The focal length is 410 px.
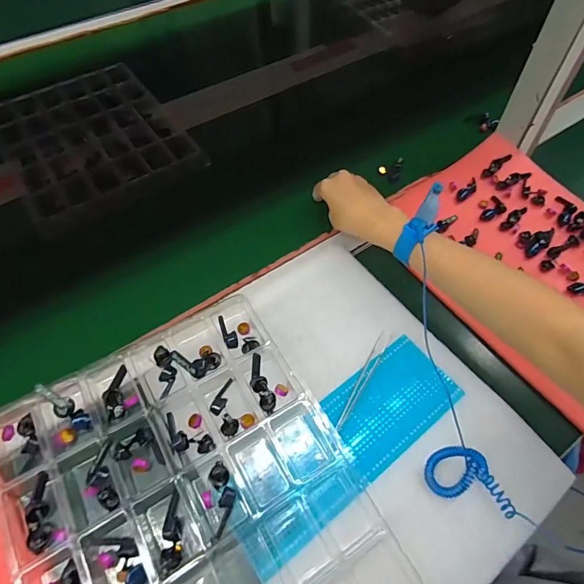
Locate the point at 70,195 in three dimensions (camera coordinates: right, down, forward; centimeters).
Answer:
(-28.9, -12.7, 54.8)

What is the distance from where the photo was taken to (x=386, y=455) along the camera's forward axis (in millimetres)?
379

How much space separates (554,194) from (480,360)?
0.261m

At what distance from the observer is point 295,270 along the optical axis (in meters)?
0.501

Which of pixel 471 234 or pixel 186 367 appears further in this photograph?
pixel 471 234

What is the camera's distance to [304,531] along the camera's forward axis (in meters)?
0.323

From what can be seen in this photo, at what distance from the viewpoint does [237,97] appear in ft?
2.221

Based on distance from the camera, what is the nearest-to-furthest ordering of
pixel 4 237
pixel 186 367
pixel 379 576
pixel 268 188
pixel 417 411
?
pixel 379 576 < pixel 186 367 < pixel 417 411 < pixel 268 188 < pixel 4 237

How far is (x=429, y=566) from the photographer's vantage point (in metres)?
0.345

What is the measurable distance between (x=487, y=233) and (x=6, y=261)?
831mm

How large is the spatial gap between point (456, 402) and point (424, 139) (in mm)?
482

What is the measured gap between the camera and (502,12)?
74.0 centimetres

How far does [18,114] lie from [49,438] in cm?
55.7

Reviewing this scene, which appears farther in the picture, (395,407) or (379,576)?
(395,407)

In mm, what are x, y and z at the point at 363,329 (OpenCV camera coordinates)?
(81, 42, 454)

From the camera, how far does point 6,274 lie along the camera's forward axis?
800 mm

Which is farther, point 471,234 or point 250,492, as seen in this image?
point 471,234

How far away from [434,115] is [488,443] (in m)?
0.568

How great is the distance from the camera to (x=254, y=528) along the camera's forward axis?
1.041 feet

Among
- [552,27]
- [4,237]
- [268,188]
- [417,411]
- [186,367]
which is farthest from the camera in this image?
[4,237]

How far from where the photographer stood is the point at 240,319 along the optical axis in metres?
0.395

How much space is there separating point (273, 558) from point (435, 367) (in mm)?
226

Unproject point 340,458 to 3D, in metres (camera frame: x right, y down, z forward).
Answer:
(0.042, 0.139, 0.346)
